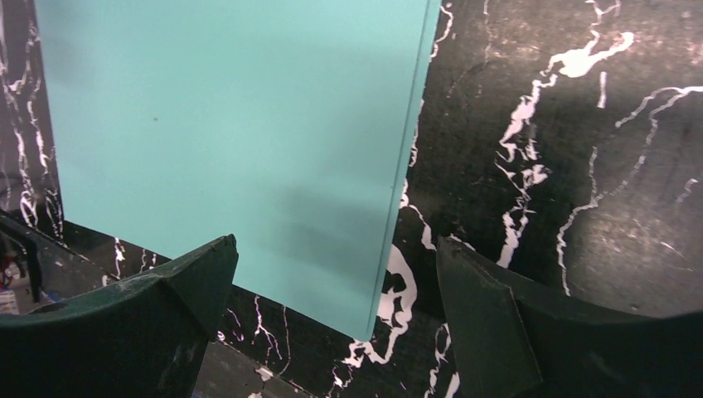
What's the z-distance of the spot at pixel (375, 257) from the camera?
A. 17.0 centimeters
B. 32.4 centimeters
A
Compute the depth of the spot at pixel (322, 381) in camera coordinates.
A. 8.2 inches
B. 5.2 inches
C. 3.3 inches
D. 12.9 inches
A
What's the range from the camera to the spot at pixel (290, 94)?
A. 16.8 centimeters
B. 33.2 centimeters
A
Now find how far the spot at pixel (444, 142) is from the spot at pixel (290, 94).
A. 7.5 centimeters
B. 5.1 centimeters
A
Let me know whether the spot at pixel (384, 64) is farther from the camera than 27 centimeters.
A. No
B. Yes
A
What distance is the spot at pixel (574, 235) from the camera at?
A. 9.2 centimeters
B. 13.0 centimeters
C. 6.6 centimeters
B
